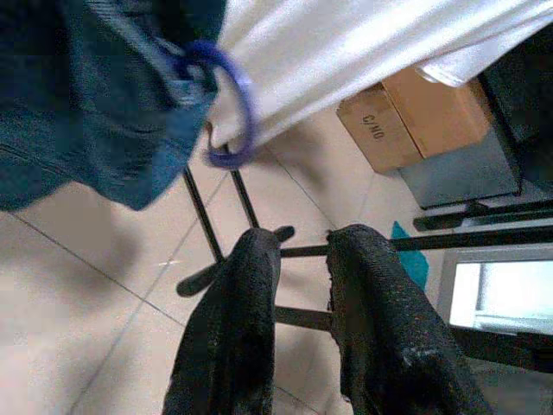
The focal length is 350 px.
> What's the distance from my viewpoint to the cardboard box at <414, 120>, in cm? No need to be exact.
115
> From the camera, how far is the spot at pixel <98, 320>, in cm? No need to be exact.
64
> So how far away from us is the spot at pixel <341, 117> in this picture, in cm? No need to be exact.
128
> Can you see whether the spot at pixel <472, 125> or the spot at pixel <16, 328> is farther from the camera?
spot at pixel <472, 125>
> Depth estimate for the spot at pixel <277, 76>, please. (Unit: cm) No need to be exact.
60
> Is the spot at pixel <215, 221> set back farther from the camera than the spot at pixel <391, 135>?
nope
